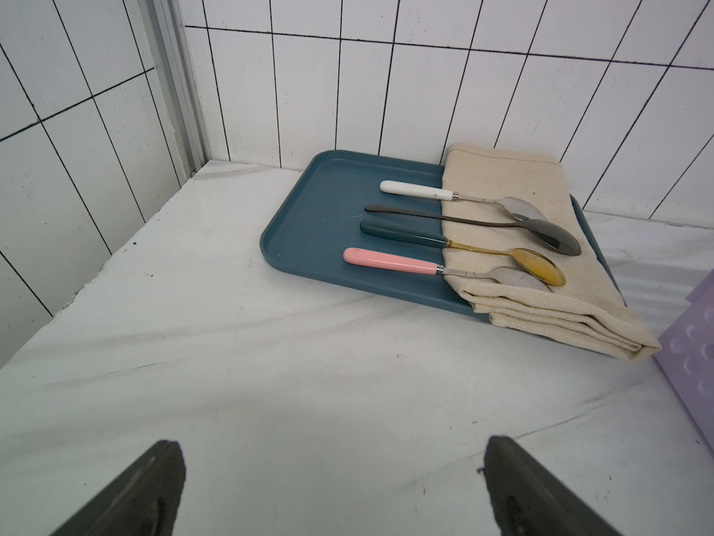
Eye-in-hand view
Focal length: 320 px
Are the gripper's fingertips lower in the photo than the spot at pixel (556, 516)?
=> No.
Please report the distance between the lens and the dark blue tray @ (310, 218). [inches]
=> 13.3 inches.
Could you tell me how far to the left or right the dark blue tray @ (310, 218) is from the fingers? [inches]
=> Left: 0.4 inches.
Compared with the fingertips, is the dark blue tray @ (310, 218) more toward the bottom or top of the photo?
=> Top.
